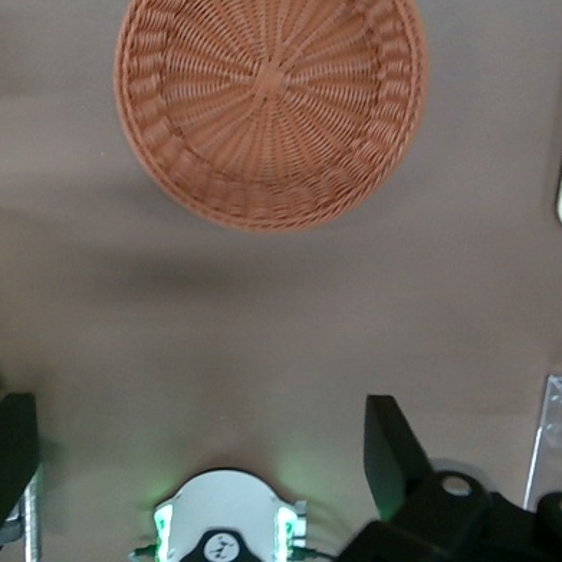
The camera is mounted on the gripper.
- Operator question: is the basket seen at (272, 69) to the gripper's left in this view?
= no
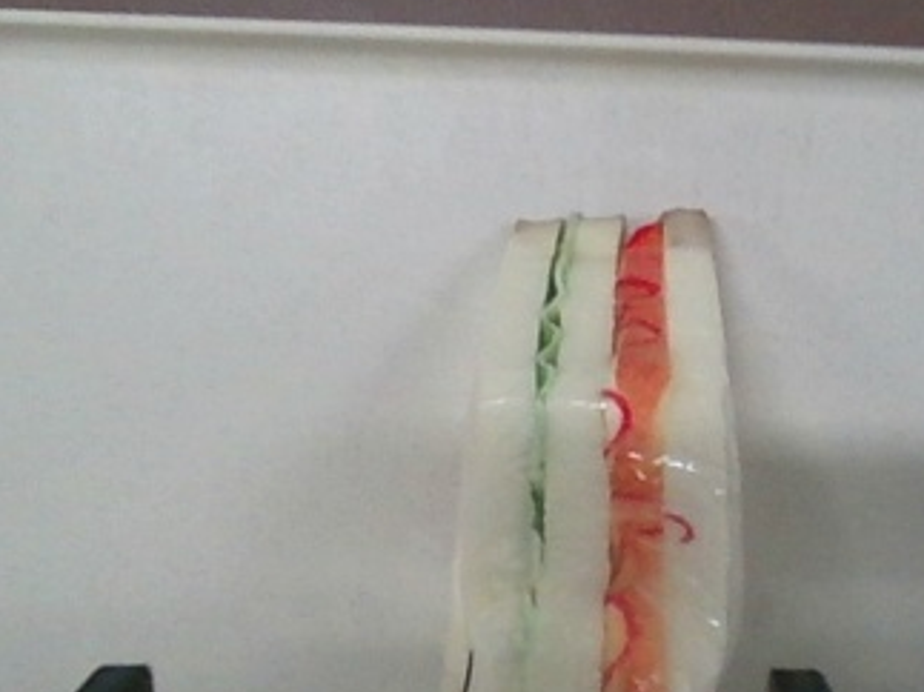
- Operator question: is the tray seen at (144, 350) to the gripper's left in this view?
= yes
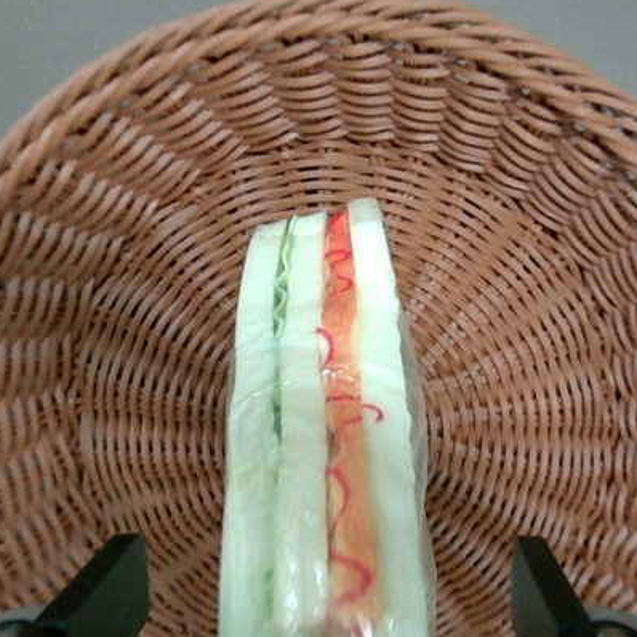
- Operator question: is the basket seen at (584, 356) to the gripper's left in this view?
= no
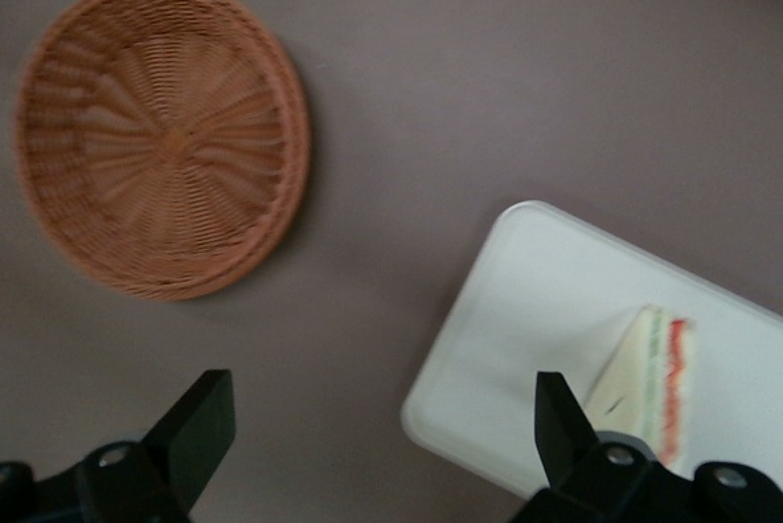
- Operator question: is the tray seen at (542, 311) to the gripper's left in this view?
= no
